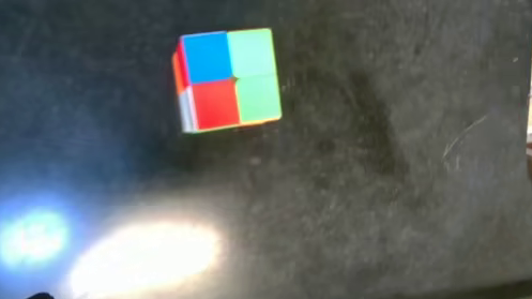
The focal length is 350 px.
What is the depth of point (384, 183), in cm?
27.2
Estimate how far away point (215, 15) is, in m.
0.227
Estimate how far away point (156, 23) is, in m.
0.220
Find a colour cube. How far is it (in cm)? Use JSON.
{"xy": [223, 60], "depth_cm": 18.3}
